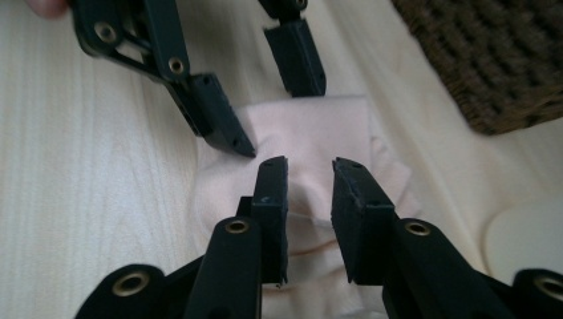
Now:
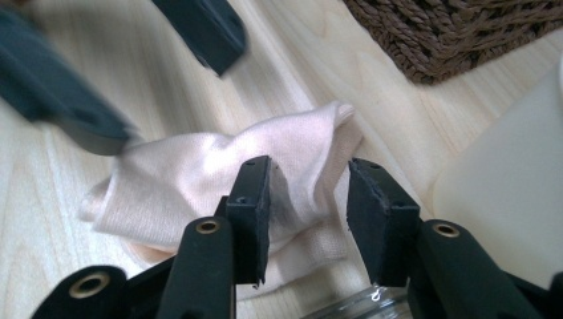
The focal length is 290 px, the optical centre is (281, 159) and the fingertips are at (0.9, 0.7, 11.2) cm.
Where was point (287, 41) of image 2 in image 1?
[364, 68]
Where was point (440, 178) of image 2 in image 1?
[492, 221]
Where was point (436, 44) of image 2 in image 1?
[508, 106]
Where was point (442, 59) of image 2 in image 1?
[510, 119]
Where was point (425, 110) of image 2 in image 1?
[482, 158]
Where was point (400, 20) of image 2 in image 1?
[476, 76]
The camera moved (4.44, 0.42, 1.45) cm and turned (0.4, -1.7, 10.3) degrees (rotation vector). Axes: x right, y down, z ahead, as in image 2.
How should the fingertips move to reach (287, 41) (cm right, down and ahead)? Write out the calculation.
Match in image 1: (364, 68)
Lens distortion: small
With the camera's turn undone = (364, 68) rotated by (-0.4, 1.7, -10.3) degrees = (356, 55)
Shift in x = 356 - 287 = 69 px
Pixels from centre = 356 - 281 = 75 px
Depth = (focal length * move right - pixels from centre * move ahead) / shift = (290 * 4.44 - 75 * 1.45) / 69 = (1287.6 - 108.75) / 69 = 1178.85 / 69 = 17.1 cm
Right of the camera = (x - centre x) * depth / focal length = (287 - 281) * 17.1 / 290 = 0.4 cm
Down from the camera = (y - centre y) * depth / focal length = (41 - 159) * 17.1 / 290 = -7.0 cm
From the fingertips = (right, down, depth) - fingertips = (0.4, -7.0, 17.1) - (0.9, 0.7, 11.2) = (-0.5, -7.7, 5.9) cm
Between the fingers? no
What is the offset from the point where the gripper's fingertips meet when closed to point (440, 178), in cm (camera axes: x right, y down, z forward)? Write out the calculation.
Match in image 1: (492, 221)
Lens distortion: small
With the camera's turn undone = (492, 221) rotated by (-0.4, 1.7, -10.3) degrees = (514, 184)
Shift in x = 514 - 440 = 74 px
Pixels from centre = 514 - 281 = 233 px
Depth = (focal length * move right - pixels from centre * move ahead) / shift = (290 * 4.44 - 233 * 1.45) / 74 = (1287.6 - 337.85) / 74 = 949.75 / 74 = 12.8 cm
Right of the camera = (x - centre x) * depth / focal length = (440 - 281) * 12.8 / 290 = 7.0 cm
Down from the camera = (y - centre y) * depth / focal length = (178 - 159) * 12.8 / 290 = 0.8 cm
From the fingertips = (right, down, depth) - fingertips = (7.0, 0.8, 12.8) - (0.9, 0.7, 11.2) = (6.1, 0.1, 1.6) cm
Between the fingers? no
